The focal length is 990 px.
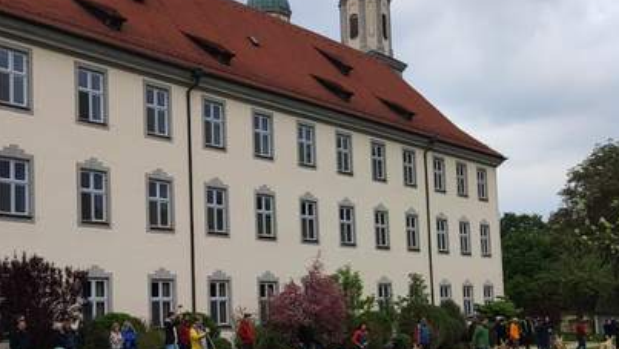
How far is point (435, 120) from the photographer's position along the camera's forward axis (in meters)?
52.5

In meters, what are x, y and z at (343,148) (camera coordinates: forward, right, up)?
(42.62, 1.40, 1.10)

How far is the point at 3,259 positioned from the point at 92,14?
30.0 ft

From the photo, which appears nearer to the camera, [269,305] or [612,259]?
[269,305]

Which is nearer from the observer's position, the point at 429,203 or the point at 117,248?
the point at 117,248

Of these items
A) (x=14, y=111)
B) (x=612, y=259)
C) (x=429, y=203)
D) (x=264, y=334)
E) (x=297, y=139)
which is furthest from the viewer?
(x=612, y=259)

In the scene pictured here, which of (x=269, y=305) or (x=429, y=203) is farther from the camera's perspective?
(x=429, y=203)

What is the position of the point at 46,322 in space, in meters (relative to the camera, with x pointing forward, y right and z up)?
(25.32, -6.85, -3.86)

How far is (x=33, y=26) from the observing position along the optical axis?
27.9m

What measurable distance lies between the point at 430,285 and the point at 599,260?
2739cm

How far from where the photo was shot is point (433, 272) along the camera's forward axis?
47972mm

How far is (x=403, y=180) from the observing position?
46.8 meters

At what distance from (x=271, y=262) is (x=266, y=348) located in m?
4.24

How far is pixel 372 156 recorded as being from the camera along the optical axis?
4463 cm

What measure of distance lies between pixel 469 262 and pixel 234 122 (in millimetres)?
19994

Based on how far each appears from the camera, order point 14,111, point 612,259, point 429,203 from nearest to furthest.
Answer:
point 14,111 → point 429,203 → point 612,259

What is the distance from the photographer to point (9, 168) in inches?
1064

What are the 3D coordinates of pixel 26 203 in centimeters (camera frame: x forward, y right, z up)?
(2737, -797, -82)

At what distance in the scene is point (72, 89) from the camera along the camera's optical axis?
95.9 ft

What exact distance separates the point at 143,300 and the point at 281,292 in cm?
570

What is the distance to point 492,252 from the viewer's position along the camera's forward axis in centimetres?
5454

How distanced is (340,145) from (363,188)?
7.80 feet

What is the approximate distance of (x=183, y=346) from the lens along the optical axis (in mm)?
26819
